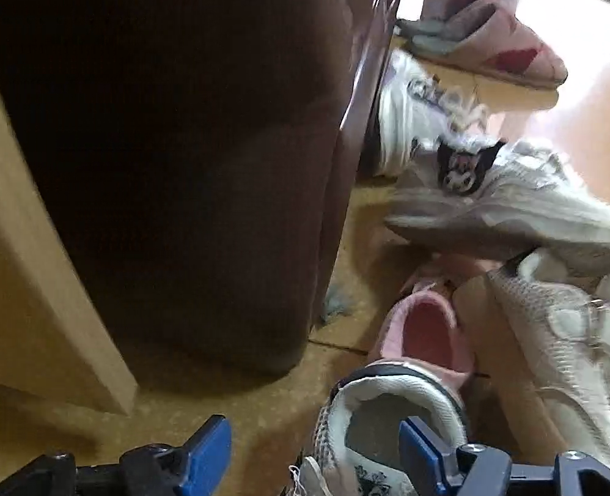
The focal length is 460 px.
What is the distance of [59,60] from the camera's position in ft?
0.383

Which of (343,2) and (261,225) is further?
(261,225)

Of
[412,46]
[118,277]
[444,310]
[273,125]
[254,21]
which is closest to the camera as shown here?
[254,21]

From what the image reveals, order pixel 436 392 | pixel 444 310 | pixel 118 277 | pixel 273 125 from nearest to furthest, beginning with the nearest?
1. pixel 273 125
2. pixel 436 392
3. pixel 118 277
4. pixel 444 310

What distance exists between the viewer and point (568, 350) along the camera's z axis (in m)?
0.180

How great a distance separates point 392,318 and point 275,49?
0.160 meters

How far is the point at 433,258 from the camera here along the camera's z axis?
13.12 inches

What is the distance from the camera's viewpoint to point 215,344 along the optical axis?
9.51 inches

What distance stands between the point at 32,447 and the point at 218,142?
0.708ft

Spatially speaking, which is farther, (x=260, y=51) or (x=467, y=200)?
(x=467, y=200)

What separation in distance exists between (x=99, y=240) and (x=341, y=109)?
0.379 feet

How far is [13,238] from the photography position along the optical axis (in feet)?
0.315

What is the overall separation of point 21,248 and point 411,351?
0.659ft

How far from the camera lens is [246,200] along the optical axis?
6.77 inches

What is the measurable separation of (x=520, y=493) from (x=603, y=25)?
4.778 ft

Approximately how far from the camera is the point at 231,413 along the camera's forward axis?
24.9cm

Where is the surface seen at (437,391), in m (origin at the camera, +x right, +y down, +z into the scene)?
(0.056, 0.059, 0.179)

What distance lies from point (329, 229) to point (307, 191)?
0.191 feet

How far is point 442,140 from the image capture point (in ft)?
0.946

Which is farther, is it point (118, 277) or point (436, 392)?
point (118, 277)

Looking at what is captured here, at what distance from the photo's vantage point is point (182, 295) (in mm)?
210

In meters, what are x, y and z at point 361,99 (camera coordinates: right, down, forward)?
(0.032, -0.088, 0.258)

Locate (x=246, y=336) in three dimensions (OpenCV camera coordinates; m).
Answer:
(-0.030, 0.045, 0.232)
